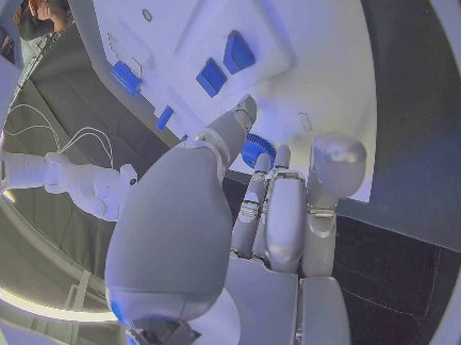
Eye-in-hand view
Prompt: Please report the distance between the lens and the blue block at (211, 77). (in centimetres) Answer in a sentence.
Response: The blue block at (211, 77) is at a depth of 11.2 centimetres.

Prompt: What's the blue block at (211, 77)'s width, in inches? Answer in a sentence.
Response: The blue block at (211, 77) has a width of 0.8 inches.

